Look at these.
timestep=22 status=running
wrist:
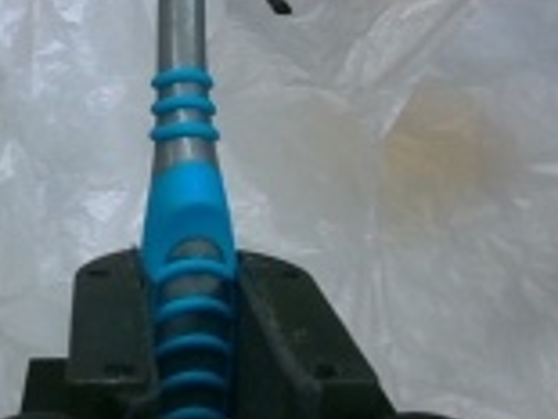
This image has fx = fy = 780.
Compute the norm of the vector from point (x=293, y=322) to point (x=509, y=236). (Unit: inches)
11.3 inches
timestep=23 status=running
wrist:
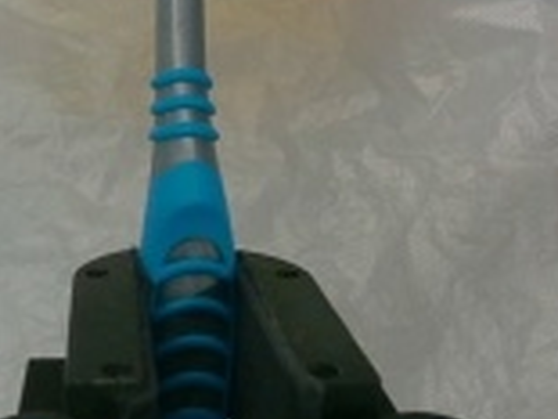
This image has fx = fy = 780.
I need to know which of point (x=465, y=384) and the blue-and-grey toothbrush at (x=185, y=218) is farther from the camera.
Point (x=465, y=384)
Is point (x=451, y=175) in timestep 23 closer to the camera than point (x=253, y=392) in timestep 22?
No
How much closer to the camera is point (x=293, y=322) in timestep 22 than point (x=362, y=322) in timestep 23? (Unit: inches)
3.4 inches
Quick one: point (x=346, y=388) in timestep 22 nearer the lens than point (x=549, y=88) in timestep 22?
Yes
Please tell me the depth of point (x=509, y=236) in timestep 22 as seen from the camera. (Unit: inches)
14.2 inches
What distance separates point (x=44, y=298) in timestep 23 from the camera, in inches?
6.3 inches
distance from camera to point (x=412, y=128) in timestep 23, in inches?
7.7 inches
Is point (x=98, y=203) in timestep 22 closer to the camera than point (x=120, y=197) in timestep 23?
No
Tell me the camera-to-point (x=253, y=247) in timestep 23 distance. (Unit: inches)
7.0 inches
